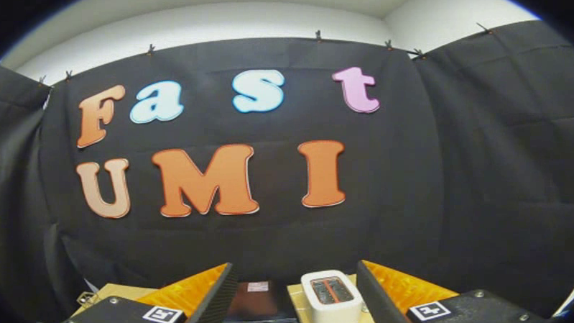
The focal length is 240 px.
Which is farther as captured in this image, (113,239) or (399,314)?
(113,239)

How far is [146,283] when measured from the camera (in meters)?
0.690

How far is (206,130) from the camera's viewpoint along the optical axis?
0.750 meters

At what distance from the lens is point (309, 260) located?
75.7cm

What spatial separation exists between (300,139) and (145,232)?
2.208 feet

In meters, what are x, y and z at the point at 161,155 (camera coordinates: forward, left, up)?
(0.728, 0.427, 0.035)

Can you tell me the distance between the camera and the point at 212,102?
0.758 meters

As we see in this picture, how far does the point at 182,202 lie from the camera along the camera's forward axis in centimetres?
72.7

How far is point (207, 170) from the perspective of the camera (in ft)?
2.436

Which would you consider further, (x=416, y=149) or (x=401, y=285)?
(x=416, y=149)

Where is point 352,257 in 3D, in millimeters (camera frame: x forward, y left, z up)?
(774, -240, -399)

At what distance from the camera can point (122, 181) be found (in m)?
0.708

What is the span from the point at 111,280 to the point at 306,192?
95.7 cm

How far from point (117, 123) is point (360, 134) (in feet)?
2.985

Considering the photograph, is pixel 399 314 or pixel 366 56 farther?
pixel 366 56

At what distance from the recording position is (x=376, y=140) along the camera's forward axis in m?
0.812

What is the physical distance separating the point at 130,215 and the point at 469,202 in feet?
4.212

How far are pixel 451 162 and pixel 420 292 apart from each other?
3.045ft

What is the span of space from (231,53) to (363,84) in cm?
50.8

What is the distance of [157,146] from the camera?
731 mm

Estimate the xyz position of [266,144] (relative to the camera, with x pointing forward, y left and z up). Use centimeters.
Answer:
(76.7, 6.8, 6.6)
